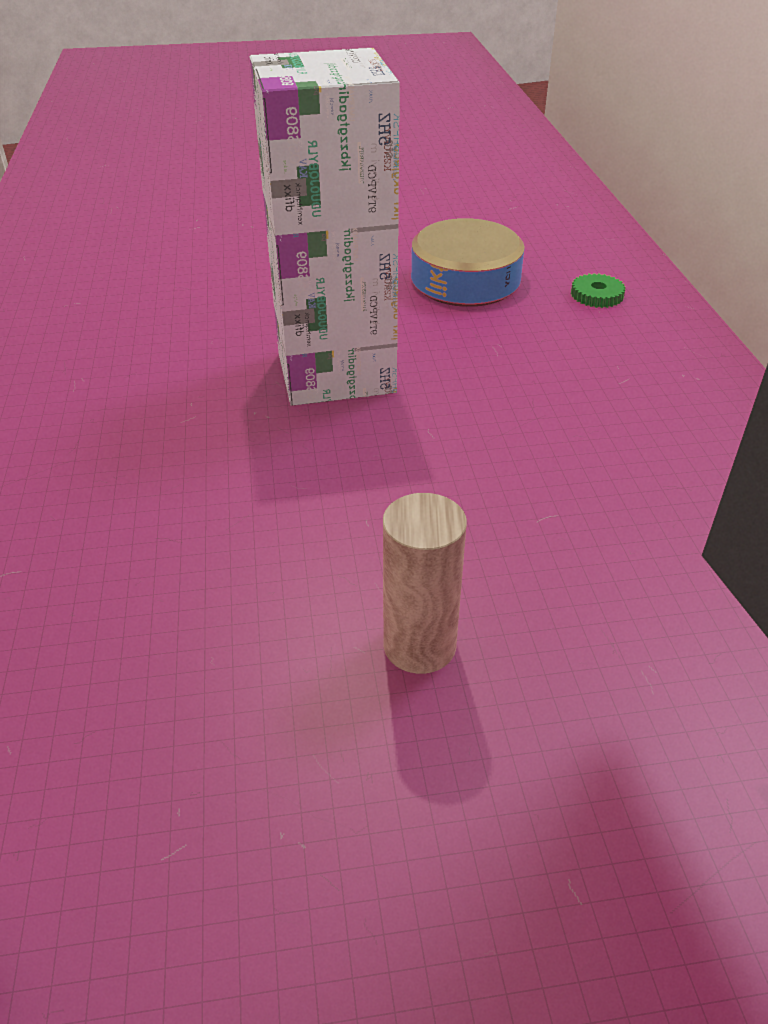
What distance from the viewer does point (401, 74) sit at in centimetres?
108.5

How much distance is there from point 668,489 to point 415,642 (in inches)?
7.75

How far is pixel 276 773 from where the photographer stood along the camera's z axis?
13.99 inches

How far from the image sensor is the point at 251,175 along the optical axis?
83.7 centimetres

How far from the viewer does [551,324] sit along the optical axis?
2.049 ft

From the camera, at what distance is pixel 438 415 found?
0.542m

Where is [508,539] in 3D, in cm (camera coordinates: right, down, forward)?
(6.6, 1.5, 45.8)

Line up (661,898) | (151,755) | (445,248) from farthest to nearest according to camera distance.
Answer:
(445,248) → (151,755) → (661,898)

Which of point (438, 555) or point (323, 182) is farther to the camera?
point (323, 182)

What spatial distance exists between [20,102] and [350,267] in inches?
142.25

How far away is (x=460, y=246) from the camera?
2.102 ft

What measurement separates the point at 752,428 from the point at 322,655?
0.210 meters

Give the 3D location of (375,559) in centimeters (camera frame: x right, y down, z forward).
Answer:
(-0.4, 2.5, 44.7)

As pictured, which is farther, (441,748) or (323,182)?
(323,182)

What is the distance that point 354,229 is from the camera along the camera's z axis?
1.575 ft

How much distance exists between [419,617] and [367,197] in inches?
9.48

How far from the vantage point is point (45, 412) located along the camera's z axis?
545 millimetres
